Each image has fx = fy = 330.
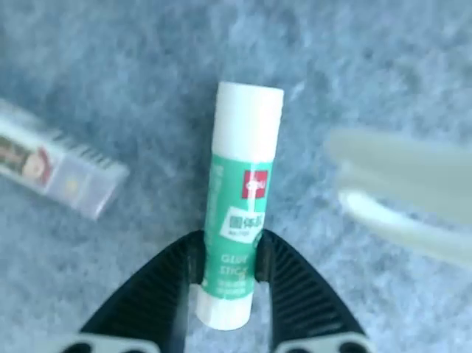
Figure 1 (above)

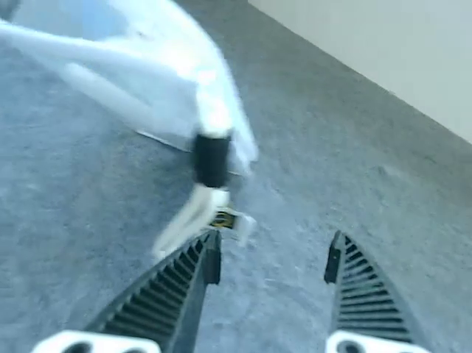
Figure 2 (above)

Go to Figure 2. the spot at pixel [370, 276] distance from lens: 0.100 m
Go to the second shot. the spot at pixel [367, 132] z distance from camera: 0.374 m
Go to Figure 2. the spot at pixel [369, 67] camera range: 0.425 m
